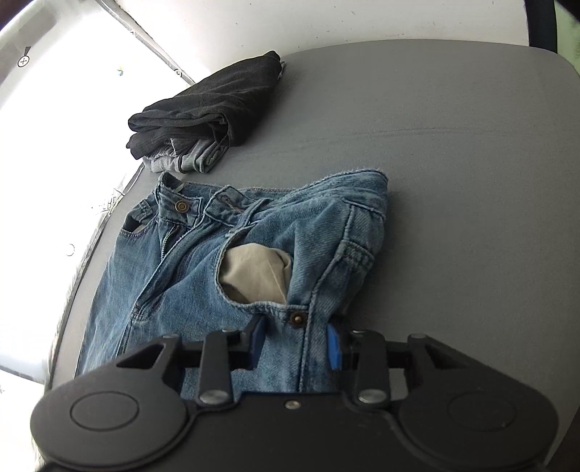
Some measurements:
how far away is pixel 458,261 from the camera in this shot
=> 0.139 m.
What's the distance to pixel 514,245 from the camera position?
=> 0.122 m.
Please report the distance between the lens and pixel 250,41.
=> 0.392 m.
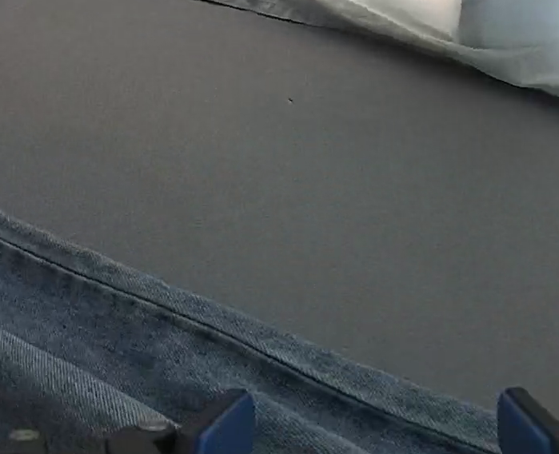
how far away is pixel 45,230 from the camera in this shot
=> 0.294 m.
What's the distance to pixel 126,197 from the camera position?
=> 0.307 m.
Please report the distance between the lens and pixel 345,42.
=> 0.391 m.
